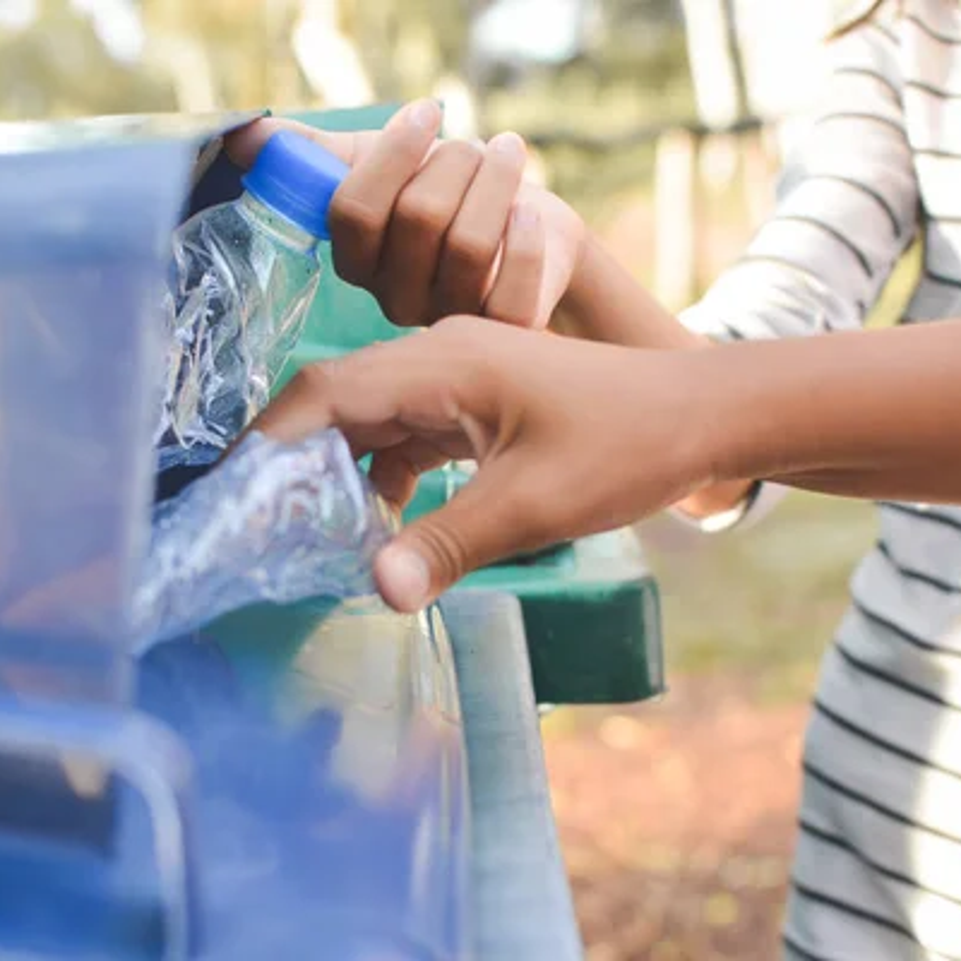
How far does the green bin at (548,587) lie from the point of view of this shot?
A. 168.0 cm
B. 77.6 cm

B

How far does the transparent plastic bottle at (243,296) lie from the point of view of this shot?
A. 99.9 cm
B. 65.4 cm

B

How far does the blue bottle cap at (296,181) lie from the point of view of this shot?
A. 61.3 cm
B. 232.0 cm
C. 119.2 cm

A

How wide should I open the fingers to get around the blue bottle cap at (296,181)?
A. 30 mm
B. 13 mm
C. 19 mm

A

